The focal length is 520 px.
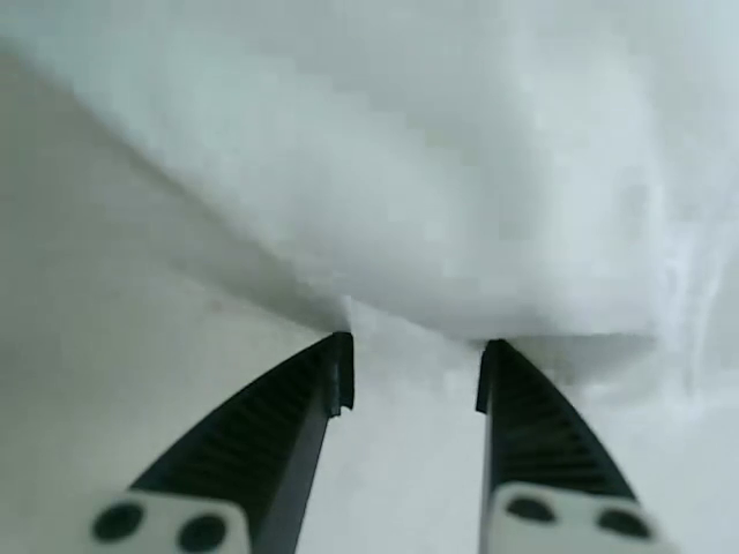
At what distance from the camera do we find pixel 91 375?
0.469ft

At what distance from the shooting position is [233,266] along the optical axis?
12.5cm

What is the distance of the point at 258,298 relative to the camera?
0.129 meters

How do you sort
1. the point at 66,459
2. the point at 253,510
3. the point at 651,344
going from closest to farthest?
the point at 253,510 → the point at 651,344 → the point at 66,459

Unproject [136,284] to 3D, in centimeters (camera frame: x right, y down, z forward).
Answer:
(-6.0, 0.2, 12.8)

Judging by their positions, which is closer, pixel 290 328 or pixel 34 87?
pixel 34 87

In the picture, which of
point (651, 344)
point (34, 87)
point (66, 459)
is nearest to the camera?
point (34, 87)

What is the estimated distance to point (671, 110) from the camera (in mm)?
100

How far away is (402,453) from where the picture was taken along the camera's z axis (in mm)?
151

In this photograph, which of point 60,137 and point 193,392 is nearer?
point 60,137

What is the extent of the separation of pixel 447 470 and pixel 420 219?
0.260 feet

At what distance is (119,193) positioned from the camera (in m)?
0.117

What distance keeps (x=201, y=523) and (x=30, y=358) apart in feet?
0.316

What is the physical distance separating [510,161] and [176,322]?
0.091 meters

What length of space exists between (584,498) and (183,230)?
9.8 cm

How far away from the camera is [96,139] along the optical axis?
111 mm

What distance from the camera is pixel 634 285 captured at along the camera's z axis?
0.390 feet

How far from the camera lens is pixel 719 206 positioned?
4.30 inches

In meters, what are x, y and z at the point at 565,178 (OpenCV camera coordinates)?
(0.037, -0.020, 0.106)

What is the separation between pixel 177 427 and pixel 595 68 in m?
0.140

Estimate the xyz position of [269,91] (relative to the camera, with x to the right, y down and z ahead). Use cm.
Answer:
(-2.2, -3.7, 10.4)
